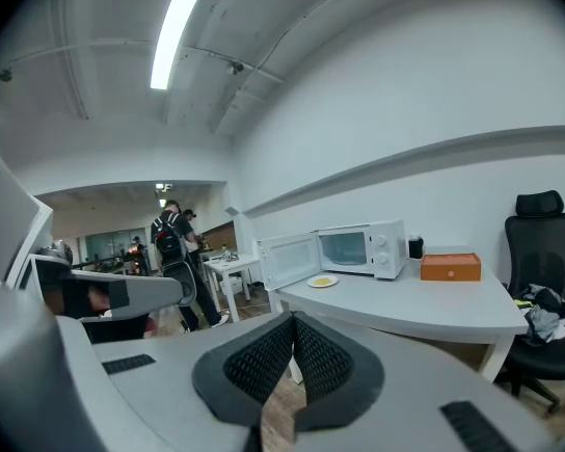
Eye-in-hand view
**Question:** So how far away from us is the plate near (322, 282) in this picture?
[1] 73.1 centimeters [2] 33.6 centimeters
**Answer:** [1]

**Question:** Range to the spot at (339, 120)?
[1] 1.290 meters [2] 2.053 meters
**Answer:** [1]

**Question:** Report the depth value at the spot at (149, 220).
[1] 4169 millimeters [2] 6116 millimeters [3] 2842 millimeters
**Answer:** [1]

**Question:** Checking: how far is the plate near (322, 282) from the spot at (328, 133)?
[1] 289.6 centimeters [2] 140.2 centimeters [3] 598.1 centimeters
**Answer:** [2]

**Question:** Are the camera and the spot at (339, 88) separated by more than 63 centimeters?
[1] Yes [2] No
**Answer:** [1]

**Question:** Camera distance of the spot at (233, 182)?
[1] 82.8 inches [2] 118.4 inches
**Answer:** [2]

